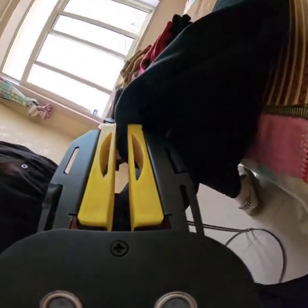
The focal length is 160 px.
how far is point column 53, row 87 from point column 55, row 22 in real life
1.0 m.

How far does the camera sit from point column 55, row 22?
1.3 m.

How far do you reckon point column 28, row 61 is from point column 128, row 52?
1.5 m.

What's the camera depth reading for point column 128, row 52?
1.6 m.

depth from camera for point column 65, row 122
1.7 m.

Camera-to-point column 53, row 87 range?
1.6 m.

